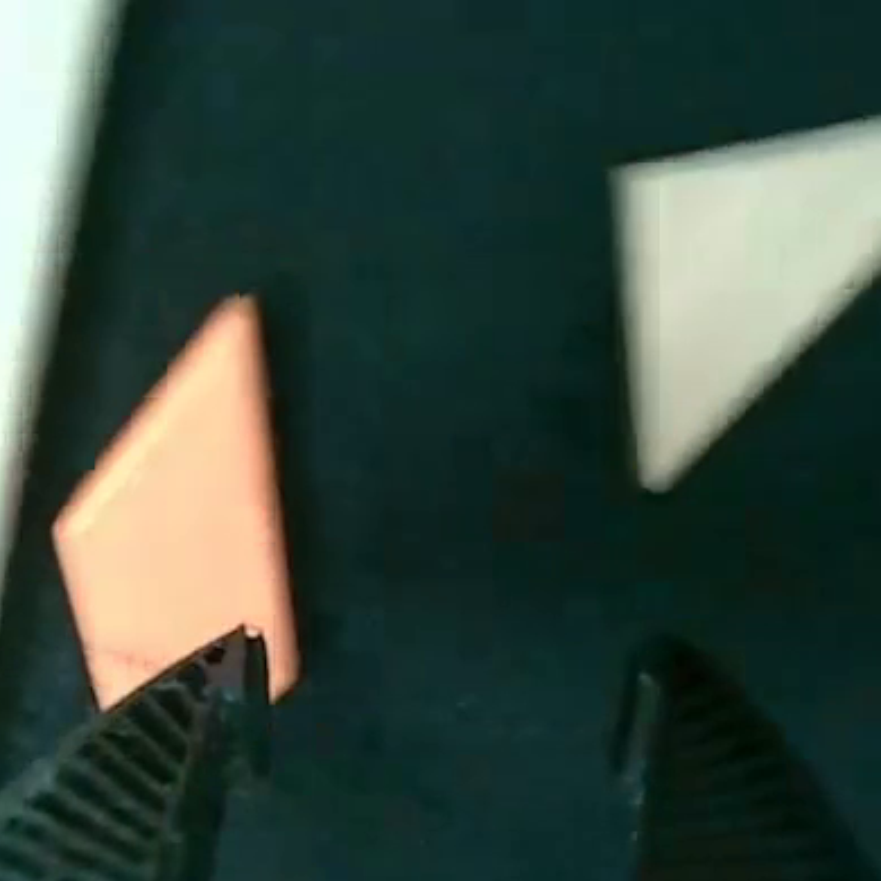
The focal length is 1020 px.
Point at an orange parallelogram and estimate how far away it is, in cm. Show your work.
Pixel: (179, 531)
Edge pixels: (54, 519), (279, 494)
Size in the image = √((279 − 54)² + (519 − 494)²) = 226 px
Actual size ≈ 2.7 cm
Depth = focal length × actual size / size in the image = 1020 × 2.7 / 226 = 12.2 cm
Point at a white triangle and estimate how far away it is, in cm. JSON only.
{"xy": [778, 251], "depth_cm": 10.2}
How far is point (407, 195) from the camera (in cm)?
10.7
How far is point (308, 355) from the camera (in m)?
0.116
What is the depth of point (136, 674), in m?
0.127
